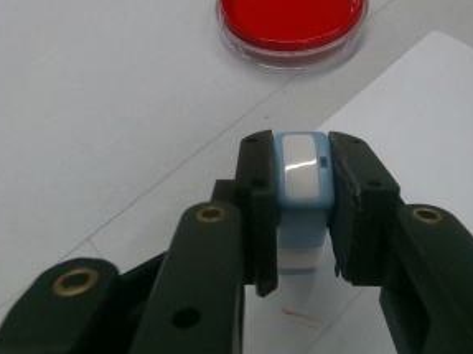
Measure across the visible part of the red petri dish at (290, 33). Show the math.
Physical size ≈ 6.7 cm
Opposite edges: (223, 32), (356, 32)
Size in pixels = 356 - 223 = 133 px
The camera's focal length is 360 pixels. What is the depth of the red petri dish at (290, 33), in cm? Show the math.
Depth = focal length · physical size / size in pixels = 360 · 6.7 / 133 = 18.1 cm
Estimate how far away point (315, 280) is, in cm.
13.4
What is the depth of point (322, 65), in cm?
18.2
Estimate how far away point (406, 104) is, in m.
0.168
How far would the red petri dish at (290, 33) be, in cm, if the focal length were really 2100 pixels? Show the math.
Depth = focal length · physical size / size in pixels = 2100 · 6.7 / 133 = 105.8 cm
